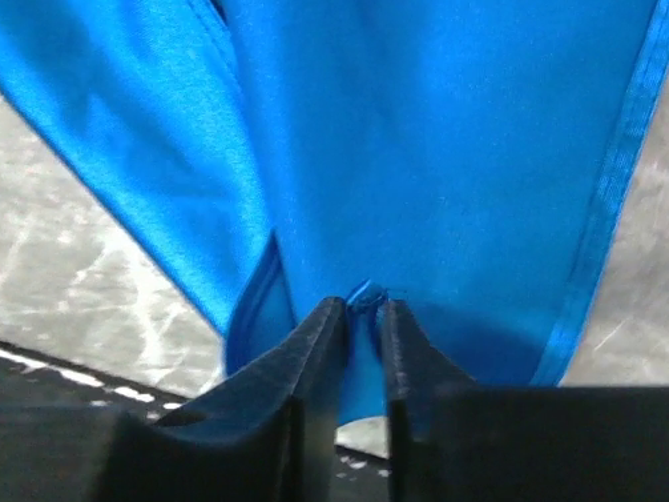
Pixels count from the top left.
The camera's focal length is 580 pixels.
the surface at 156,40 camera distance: 174 mm
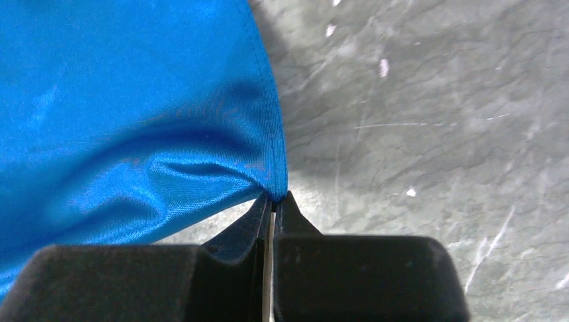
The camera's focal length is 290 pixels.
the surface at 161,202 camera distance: 177 mm
